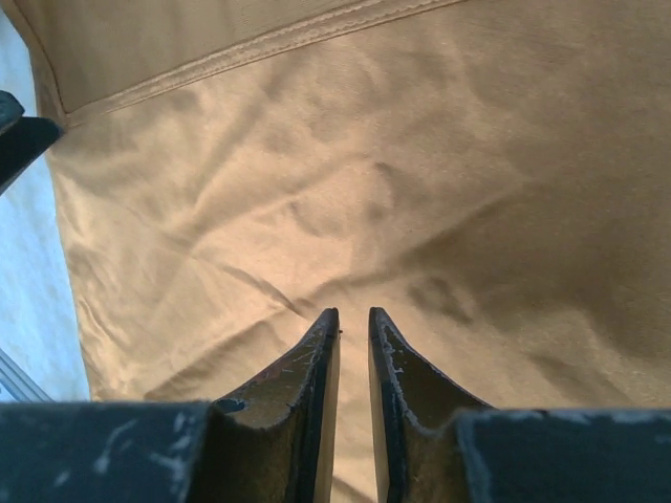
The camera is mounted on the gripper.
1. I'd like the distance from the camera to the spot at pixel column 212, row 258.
The spot at pixel column 212, row 258 sits about 0.232 m away.
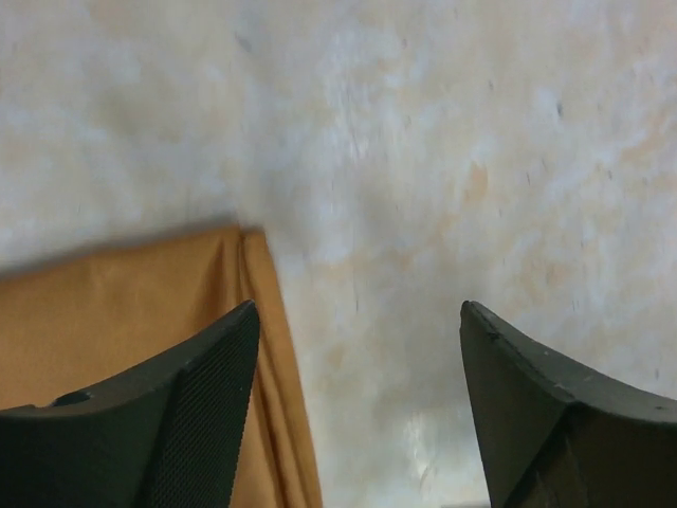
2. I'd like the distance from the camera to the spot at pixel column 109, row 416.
The spot at pixel column 109, row 416 sits about 0.063 m away.
